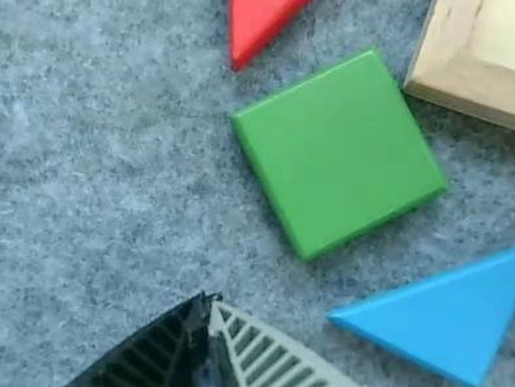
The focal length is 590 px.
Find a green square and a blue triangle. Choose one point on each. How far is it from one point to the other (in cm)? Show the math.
Green square: at (339, 152), depth ≈ 12.5 cm
Blue triangle: at (448, 310), depth ≈ 12.3 cm
Gap in the image plane ≈ 4.0 cm
Depth gap = 12.5 - 12.3 = 0.2 cm
Distance = √(gap in the image plane² + depth gap²) = √(4.0² + 0.2²) = 4.0 cm
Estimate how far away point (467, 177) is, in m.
0.133
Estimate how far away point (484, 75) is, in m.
0.126
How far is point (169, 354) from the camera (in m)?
0.110
